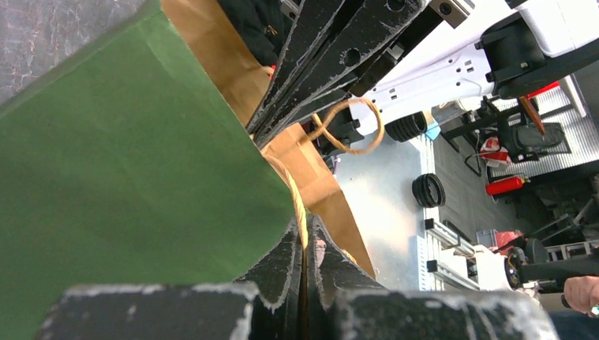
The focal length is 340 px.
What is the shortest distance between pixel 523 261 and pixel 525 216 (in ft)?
13.856

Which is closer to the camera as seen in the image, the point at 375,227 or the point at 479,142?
the point at 375,227

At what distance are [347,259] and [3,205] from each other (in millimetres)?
134

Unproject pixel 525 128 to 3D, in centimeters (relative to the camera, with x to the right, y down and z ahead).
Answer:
(247.0, -45.2, 363.3)

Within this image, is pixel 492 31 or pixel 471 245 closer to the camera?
pixel 492 31

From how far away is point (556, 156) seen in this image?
3.865 m

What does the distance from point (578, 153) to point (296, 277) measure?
4.833m

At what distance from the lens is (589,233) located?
13.597 ft

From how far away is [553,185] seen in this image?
13.449ft

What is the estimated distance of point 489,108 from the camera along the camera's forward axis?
3.826 metres

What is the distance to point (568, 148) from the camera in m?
3.703

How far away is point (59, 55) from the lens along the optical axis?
404 mm

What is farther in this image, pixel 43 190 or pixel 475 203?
pixel 475 203

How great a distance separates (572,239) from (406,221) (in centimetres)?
475.4

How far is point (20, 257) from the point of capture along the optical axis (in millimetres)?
145

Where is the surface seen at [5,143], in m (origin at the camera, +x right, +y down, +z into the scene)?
(-0.106, -0.009, 0.125)

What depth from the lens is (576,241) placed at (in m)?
4.212

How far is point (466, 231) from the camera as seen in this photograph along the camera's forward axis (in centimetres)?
323.0

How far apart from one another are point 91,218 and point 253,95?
14.0 cm

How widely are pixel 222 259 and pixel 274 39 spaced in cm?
53.9

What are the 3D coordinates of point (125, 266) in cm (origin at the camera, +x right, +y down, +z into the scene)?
(-7.8, 4.3, 15.3)

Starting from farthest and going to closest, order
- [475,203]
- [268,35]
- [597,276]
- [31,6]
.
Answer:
[475,203] → [597,276] → [268,35] → [31,6]

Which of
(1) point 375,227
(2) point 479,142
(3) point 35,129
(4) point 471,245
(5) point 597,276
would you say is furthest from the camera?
(2) point 479,142
